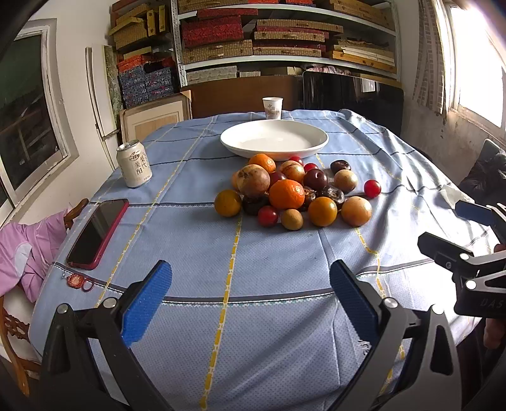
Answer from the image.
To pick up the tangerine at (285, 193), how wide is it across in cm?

4.5

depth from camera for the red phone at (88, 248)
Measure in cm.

22.0

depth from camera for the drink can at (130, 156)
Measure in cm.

32.0

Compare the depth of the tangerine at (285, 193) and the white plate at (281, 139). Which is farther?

white plate

